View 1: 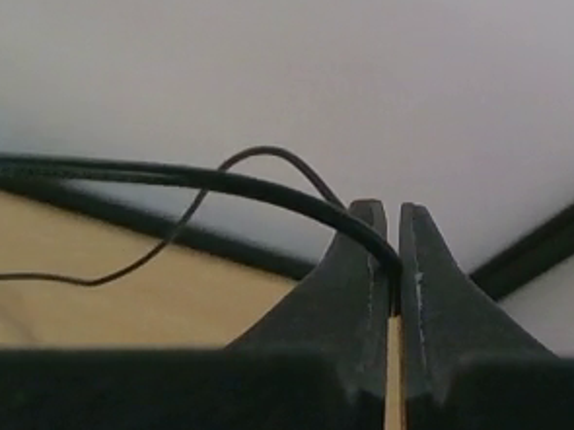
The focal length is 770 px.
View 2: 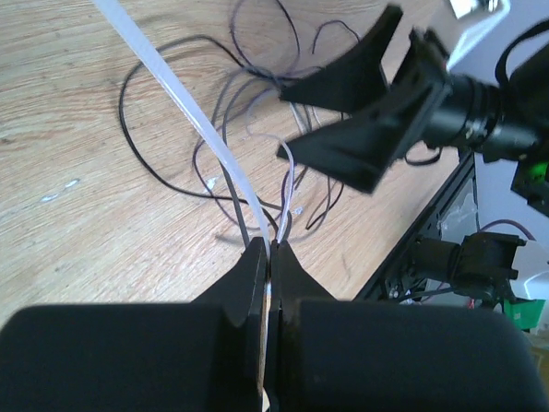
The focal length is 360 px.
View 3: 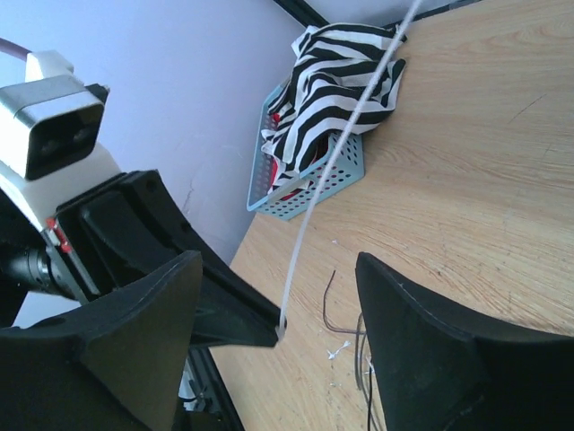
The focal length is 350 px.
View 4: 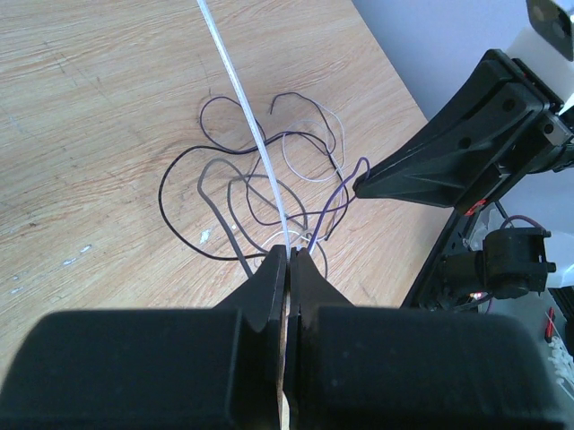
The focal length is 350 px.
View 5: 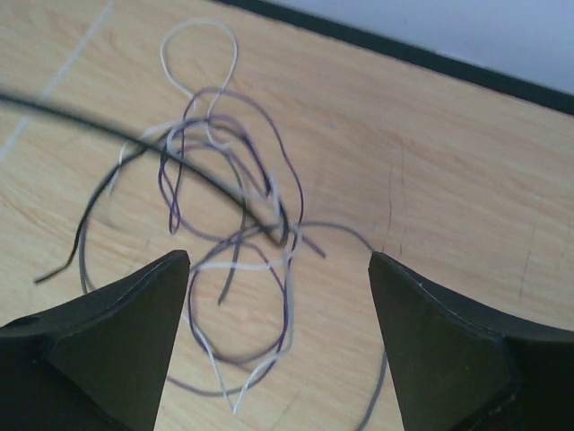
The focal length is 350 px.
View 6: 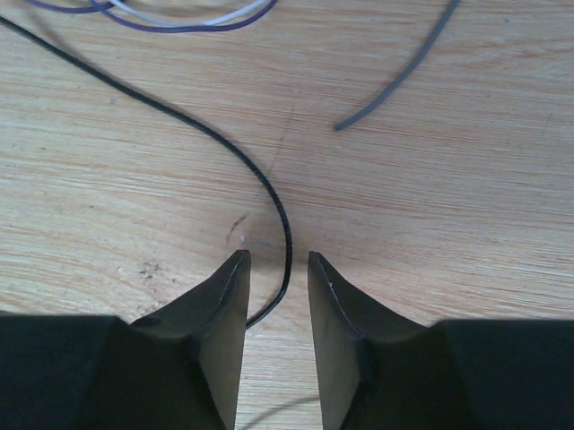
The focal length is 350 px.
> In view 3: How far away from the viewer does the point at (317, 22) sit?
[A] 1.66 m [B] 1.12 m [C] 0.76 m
[C] 0.76 m
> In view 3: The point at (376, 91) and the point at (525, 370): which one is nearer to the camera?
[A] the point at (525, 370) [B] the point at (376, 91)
[A] the point at (525, 370)
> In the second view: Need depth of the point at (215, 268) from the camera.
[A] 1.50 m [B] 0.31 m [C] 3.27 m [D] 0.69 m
[B] 0.31 m
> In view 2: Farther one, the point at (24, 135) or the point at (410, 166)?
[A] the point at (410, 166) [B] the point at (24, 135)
[A] the point at (410, 166)
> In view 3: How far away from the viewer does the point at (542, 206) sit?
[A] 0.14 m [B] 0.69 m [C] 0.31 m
[C] 0.31 m
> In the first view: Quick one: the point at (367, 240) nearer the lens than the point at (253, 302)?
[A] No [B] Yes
[B] Yes
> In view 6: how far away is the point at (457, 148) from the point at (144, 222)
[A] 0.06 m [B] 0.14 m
[B] 0.14 m
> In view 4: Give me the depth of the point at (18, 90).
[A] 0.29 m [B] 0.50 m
[A] 0.29 m
